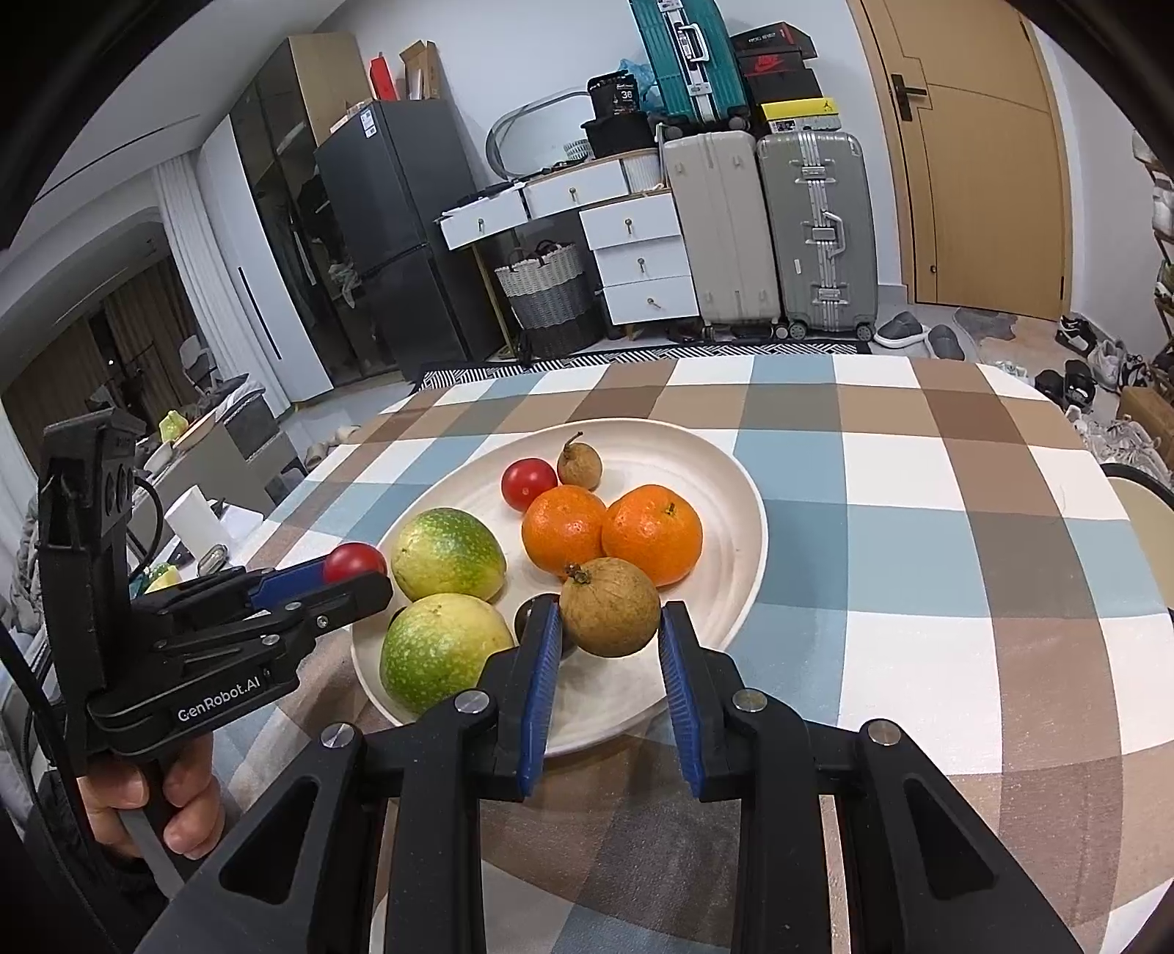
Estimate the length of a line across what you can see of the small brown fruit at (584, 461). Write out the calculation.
Real span ≈ 2.4 cm
Endpoints: (559, 455), (602, 466)
Apparent span = √((602 − 559)² + (466 − 455)²) = 44 px
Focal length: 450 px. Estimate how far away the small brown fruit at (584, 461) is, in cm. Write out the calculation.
Distance = focal length × real span / apparent span = 450 × 2.4 / 44 = 24.5 cm
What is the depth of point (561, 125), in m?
1.437
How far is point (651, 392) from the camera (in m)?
0.337
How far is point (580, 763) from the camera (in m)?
0.141
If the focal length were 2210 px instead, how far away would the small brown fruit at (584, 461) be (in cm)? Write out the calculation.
Distance = focal length × real span / apparent span = 2210 × 2.4 / 44 = 120.5 cm
